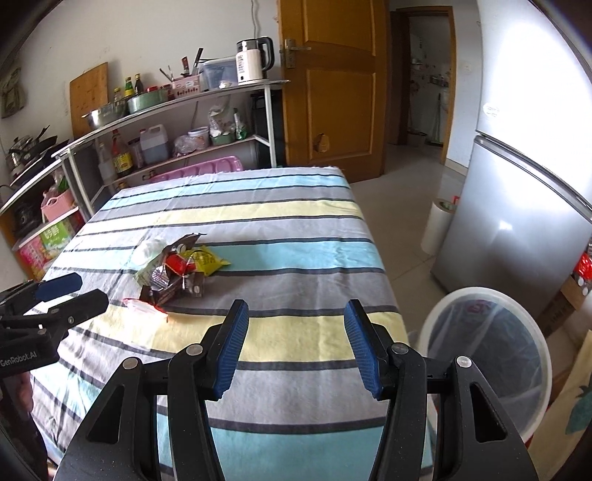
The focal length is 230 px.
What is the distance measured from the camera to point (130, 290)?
221 millimetres

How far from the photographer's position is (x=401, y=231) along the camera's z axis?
111.1 centimetres

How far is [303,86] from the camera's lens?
1.008 metres

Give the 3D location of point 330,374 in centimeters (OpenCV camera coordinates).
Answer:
(2.7, 9.5, 15.3)

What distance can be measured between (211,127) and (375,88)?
106.9cm

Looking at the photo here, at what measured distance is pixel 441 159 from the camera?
2.019 meters

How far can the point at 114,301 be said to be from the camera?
20.6 cm

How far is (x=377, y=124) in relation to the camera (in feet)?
4.412

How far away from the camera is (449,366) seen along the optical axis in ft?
0.211

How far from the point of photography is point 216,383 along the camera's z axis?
64 millimetres

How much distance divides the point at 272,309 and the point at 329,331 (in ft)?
0.183

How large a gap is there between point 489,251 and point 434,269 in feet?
0.961

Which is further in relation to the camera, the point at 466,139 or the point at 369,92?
the point at 466,139

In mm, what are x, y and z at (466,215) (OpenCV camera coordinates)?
(568, -113, 590)

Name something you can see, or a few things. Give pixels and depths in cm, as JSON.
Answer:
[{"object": "red packet", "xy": [177, 263], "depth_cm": 21.7}, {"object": "yellow packet", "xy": [207, 259], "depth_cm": 23.5}]

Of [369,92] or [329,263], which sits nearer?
[329,263]

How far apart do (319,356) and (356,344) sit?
0.083 m

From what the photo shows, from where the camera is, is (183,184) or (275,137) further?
(275,137)
